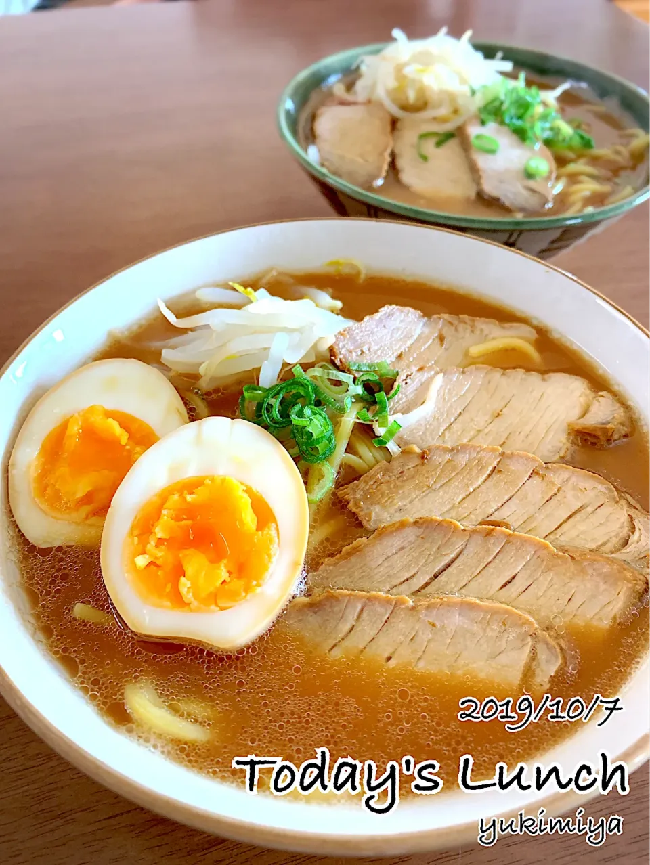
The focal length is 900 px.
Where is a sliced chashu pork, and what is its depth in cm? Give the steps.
Pixel: (428, 635)
Endpoints: (286, 614), (560, 656)
Span in the image = √((560 - 286)² + (656 - 614)²) = 277 px
Physical span ≈ 6.5 cm
Depth = focal length × physical span / span in the image = 900 × 6.5 / 277 = 21.1 cm
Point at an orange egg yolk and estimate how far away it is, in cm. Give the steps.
Pixel: (201, 544)
Endpoints: (126, 572), (273, 518)
Span in the image = √((273 - 126)² + (572 - 518)²) = 157 px
Physical span ≈ 3.7 cm
Depth = focal length × physical span / span in the image = 900 × 3.7 / 157 = 21.2 cm
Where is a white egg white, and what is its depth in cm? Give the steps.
Pixel: (210, 460)
Endpoints: (179, 638), (242, 420)
Span in the image = √((242 - 179)² + (638 - 420)²) = 227 px
Physical span ≈ 5.5 cm
Depth = focal length × physical span / span in the image = 900 × 5.5 / 227 = 21.8 cm
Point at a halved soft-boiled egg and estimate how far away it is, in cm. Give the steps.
Pixel: (207, 535)
Endpoints: (162, 637), (254, 424)
Span in the image = √((254 - 162)² + (637 - 424)²) = 232 px
Physical span ≈ 5.5 cm
Depth = focal length × physical span / span in the image = 900 × 5.5 / 232 = 21.3 cm
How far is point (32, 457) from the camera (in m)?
0.233
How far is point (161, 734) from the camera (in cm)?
20.0
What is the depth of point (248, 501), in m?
0.218
